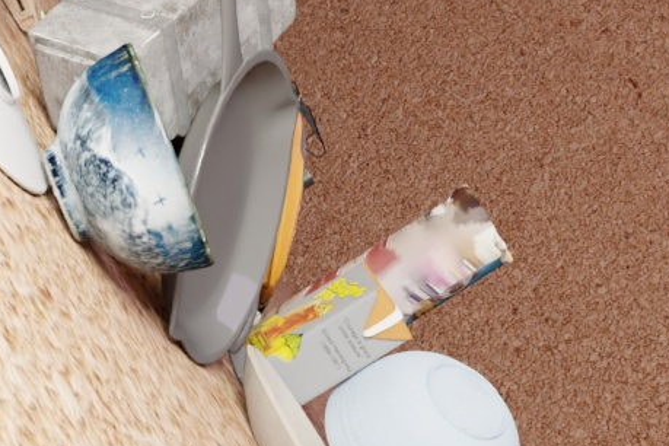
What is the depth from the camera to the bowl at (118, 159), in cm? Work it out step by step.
Edge pixels: (101, 57), (178, 273)
True span across the line of sight ≈ 11.1 cm
Apparent span = √((178 - 101)² + (273 - 57)²) = 229 px
Focal length ≈ 1340 px
Distance = focal length · true span / apparent span = 1340 · 11.1 / 229 = 65.0 cm
